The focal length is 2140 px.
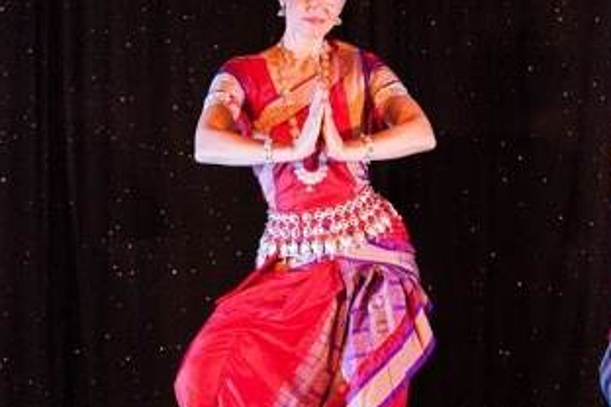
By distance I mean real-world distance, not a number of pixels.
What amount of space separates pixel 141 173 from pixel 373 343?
1932 mm

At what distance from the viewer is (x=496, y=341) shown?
663 cm

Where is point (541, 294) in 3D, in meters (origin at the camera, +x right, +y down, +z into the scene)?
(0.73, 0.28, 6.62)

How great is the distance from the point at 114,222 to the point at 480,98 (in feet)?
3.93

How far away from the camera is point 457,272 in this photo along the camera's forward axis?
6.63 metres

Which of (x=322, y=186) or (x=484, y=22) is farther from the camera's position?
(x=484, y=22)

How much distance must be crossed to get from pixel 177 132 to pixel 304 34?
1.64m

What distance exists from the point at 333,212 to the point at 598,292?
6.35 feet

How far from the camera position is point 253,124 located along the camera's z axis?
495cm

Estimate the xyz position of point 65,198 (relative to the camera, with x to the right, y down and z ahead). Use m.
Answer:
(-0.73, -0.01, 6.54)

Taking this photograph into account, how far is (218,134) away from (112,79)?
1.83 m

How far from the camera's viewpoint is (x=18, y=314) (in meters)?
6.52

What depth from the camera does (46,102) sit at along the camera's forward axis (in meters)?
6.54

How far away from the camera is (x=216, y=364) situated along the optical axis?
4.79 m

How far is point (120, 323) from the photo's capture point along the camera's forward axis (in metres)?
6.53

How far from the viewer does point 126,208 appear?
6544 mm

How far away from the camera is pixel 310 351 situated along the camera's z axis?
478 cm

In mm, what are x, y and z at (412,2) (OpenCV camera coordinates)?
(331, -623, 6648)

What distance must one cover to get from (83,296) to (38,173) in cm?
40

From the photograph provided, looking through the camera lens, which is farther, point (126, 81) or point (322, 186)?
point (126, 81)

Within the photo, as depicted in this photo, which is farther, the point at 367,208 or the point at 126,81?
the point at 126,81
